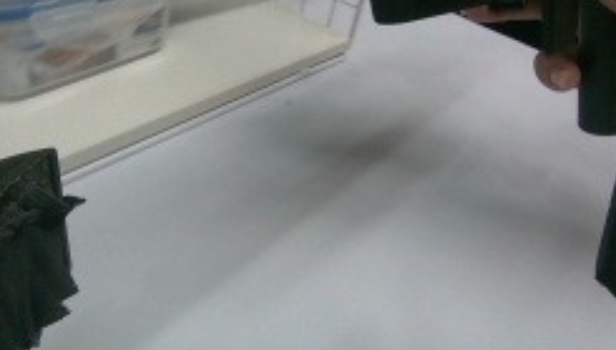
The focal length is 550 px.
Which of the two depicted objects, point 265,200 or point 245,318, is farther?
point 265,200

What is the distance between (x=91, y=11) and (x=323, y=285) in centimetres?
16.9

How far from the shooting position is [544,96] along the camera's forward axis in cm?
43.2

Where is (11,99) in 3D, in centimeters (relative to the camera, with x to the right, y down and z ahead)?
(-14.3, -3.6, 25.4)

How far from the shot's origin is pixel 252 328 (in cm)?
20.6

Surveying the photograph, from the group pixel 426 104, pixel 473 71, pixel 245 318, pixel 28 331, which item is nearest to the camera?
pixel 28 331

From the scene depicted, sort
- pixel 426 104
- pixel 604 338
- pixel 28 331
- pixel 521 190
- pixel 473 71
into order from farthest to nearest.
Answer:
pixel 473 71, pixel 426 104, pixel 521 190, pixel 604 338, pixel 28 331

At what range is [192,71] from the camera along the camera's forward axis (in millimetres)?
313

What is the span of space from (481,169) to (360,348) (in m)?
0.160

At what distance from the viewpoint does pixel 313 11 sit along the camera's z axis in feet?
1.495

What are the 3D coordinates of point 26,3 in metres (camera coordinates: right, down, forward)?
(-0.122, -0.074, 0.227)

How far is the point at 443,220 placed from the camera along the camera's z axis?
0.284m

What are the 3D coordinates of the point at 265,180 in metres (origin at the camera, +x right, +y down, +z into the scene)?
(-0.022, 0.002, 0.275)

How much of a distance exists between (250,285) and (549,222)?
0.574ft

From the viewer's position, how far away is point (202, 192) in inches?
10.10

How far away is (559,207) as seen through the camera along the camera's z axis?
1.038 feet

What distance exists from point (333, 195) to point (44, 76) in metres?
0.154

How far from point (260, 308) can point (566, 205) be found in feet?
0.662

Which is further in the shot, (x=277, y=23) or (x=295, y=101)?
(x=277, y=23)

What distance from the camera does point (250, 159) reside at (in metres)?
0.286

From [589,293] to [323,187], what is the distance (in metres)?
0.136

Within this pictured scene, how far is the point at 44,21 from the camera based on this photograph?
237mm

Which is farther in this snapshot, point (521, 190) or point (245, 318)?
point (521, 190)
